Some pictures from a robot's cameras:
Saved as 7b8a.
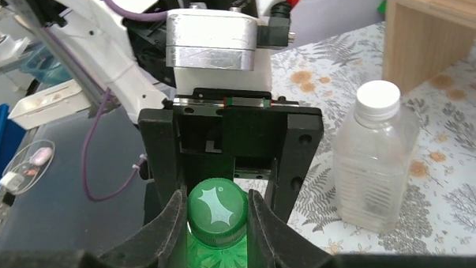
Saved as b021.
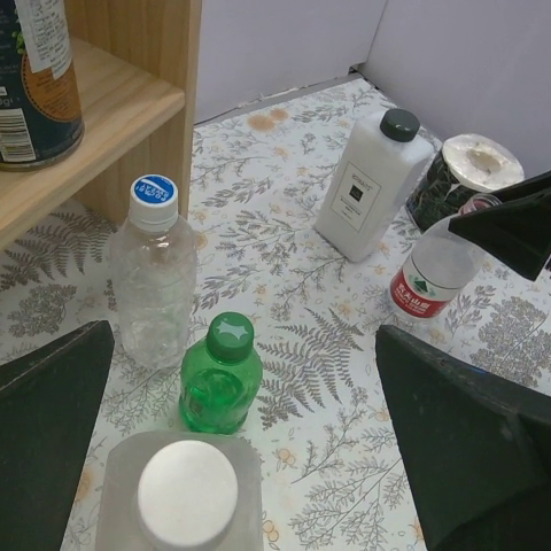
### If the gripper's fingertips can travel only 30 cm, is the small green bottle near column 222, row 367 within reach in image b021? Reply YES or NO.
YES.

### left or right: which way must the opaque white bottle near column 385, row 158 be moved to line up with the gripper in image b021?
Left.

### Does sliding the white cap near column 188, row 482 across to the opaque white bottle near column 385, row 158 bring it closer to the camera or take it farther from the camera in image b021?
Farther.

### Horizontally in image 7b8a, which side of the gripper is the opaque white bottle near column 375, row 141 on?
Right.

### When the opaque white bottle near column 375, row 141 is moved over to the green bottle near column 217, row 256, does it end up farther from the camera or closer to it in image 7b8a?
Closer.

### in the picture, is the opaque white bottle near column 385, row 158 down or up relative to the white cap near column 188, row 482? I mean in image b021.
Up.

